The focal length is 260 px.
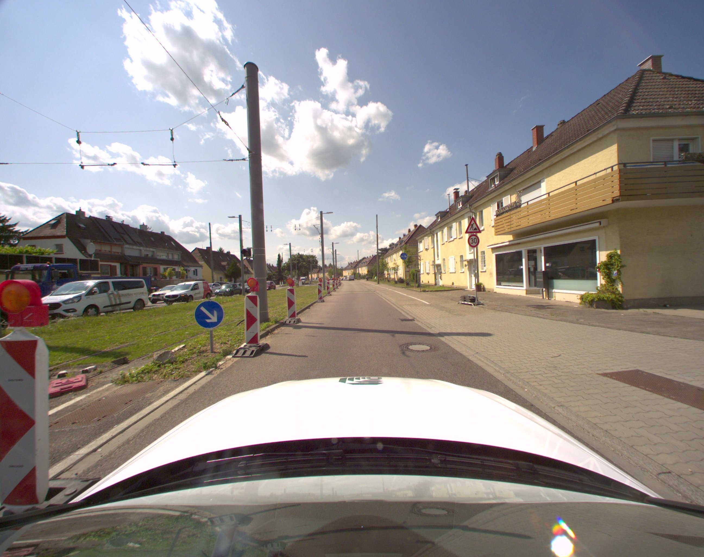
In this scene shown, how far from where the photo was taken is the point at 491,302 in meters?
12.3

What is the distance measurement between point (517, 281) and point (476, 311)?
7.01 m

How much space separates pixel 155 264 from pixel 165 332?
40.9m

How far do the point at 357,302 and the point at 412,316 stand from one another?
20.8 feet

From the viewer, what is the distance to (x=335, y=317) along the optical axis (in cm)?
1012

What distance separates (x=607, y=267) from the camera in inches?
373

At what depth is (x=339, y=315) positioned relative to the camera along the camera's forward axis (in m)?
10.5

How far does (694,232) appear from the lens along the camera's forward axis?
9182 mm

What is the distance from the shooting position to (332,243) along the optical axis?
171ft

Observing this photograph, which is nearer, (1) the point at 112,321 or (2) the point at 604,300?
(2) the point at 604,300

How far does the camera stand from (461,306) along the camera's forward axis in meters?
11.5

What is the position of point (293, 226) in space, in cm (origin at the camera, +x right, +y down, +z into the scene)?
(-684, -540, 2841)

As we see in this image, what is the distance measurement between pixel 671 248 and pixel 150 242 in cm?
5804

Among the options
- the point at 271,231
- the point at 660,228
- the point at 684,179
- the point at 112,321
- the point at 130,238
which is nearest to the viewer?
the point at 684,179

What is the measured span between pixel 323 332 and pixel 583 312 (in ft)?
28.0

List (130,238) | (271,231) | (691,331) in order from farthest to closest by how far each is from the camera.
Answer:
(130,238) → (271,231) → (691,331)

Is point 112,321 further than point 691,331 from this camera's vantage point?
Yes

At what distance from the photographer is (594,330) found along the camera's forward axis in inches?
242

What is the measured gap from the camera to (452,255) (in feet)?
79.6

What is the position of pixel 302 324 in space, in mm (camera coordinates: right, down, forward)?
(-1798, 1539, 8712)

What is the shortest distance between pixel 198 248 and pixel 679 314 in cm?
7079

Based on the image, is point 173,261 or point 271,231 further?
point 173,261

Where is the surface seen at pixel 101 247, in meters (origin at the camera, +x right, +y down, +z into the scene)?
(-32.15, -3.67, 33.22)
